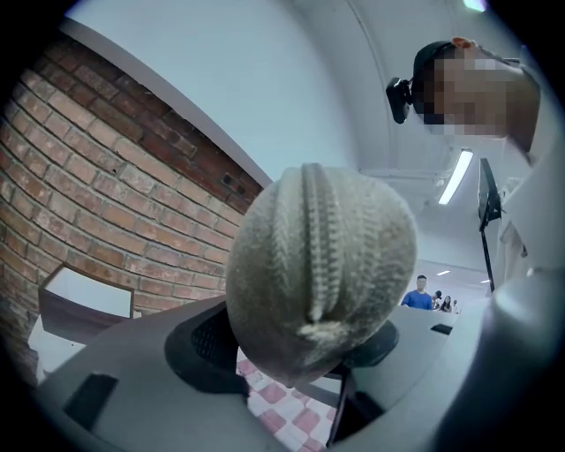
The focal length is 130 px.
Between point (192, 220) and point (312, 263), the one that lies farther from the camera is point (192, 220).
As far as I can tell, point (264, 274) is 59 millimetres from the camera.
Taking point (163, 236) as the reference, point (214, 171) is farther away by 100 millimetres.
